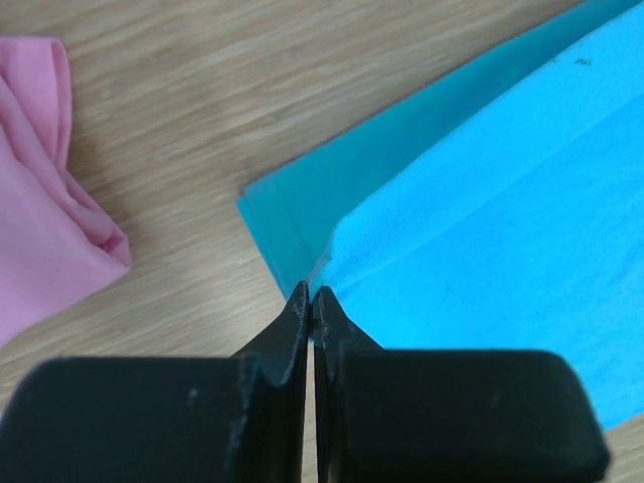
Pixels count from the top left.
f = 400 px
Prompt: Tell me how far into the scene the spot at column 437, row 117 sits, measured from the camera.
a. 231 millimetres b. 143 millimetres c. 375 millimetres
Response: a

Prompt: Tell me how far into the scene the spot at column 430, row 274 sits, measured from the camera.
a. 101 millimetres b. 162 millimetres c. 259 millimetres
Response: c

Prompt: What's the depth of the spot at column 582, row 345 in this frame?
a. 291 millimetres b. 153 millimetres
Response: a

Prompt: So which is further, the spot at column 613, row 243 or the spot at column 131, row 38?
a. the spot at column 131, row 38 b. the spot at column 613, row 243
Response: b

